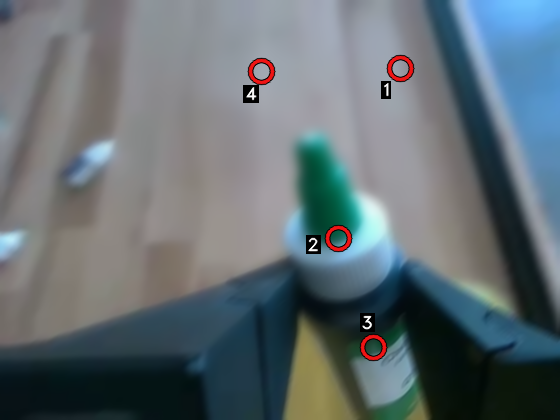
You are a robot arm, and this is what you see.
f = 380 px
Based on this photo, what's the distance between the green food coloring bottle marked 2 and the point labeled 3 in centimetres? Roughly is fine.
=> Roughly 3 cm.
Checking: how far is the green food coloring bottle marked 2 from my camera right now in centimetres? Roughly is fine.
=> Roughly 9 cm.
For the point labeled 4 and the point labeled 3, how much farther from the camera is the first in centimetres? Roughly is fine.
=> Roughly 28 cm.
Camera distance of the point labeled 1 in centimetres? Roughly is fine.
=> Roughly 36 cm.
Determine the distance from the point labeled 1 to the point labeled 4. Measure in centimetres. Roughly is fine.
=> Roughly 14 cm.
